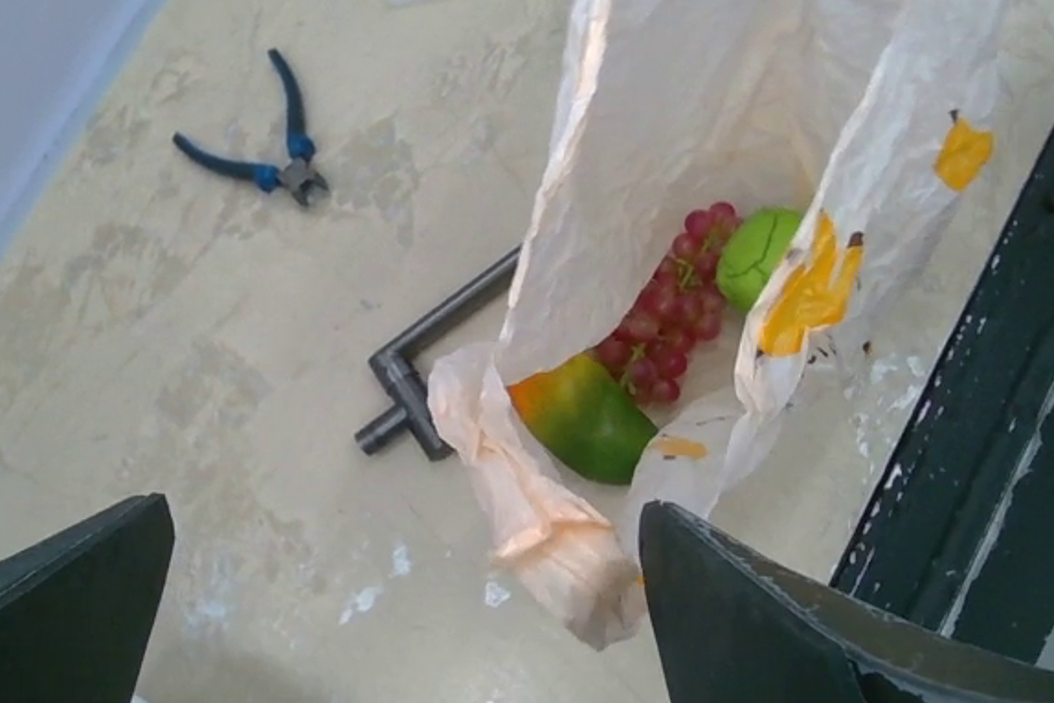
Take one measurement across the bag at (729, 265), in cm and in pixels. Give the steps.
Real size ≈ 14.4 cm
Opposite edges: (539, 191), (869, 319)
Apparent size = √((869 - 539)² + (319 - 191)²) = 354 px
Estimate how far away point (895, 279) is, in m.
0.32
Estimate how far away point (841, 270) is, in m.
0.29
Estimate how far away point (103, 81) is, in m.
0.71
